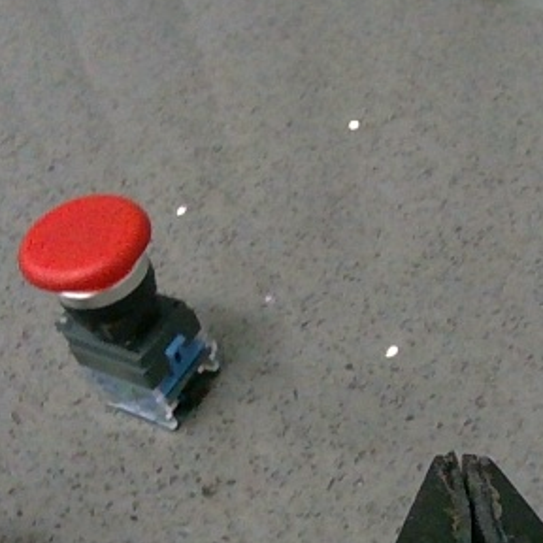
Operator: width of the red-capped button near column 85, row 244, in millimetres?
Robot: 39 mm
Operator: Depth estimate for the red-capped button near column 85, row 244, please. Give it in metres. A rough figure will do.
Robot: 0.22 m
